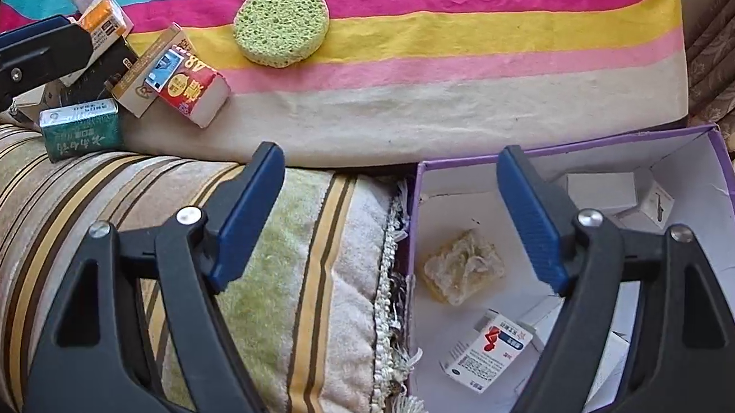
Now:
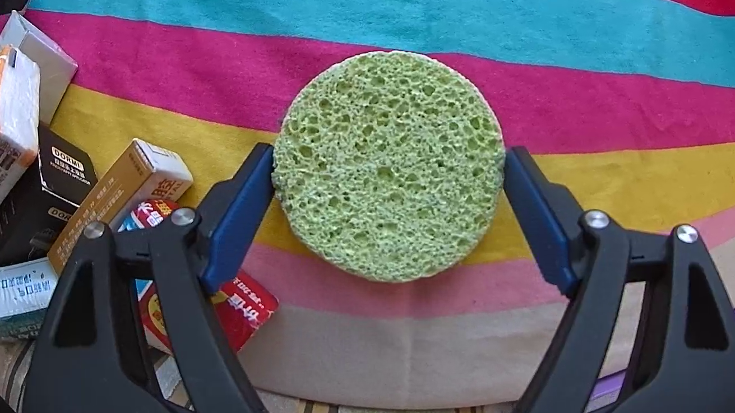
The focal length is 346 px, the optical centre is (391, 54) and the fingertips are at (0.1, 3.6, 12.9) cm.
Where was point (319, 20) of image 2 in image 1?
out of view
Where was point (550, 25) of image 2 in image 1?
out of view
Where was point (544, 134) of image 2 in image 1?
[366, 8]
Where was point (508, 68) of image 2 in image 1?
out of view
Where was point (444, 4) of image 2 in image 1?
out of view
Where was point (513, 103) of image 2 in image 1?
out of view
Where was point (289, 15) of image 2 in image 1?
out of view
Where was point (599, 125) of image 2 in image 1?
[403, 3]
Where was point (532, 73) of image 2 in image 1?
out of view
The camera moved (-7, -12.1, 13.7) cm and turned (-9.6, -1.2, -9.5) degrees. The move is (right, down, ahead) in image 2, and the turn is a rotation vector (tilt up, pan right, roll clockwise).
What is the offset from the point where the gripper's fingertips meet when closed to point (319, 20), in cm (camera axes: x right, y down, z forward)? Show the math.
Same point in image 1: out of view, so can't triangulate
Depth by eye ≈ 14.8 cm
Right of the camera = (x − centre x) × depth / focal length = (319 − 391) × 14.8 / 346 = -3.1 cm
Down from the camera = (y − centre y) × depth / focal length = (20 − 54) × 14.8 / 346 = -1.5 cm
From the fingertips = (right, down, depth) − fingertips = (-3.1, -1.5, 14.8) − (0.1, 3.6, 12.9) = (-3.2, -5.1, 1.9) cm
Between the fingers? no
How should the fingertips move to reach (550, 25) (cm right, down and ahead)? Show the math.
Same point in image 1: out of view, so can't triangulate
Depth by eye ≈ 15.9 cm
Right of the camera ≈ 7.9 cm
Down from the camera ≈ -1.4 cm
From the fingertips = (right, down, depth) − fingertips = (7.9, -1.4, 15.9) − (0.1, 3.6, 12.9) = (7.8, -5.0, 3.0) cm
Between the fingers? no
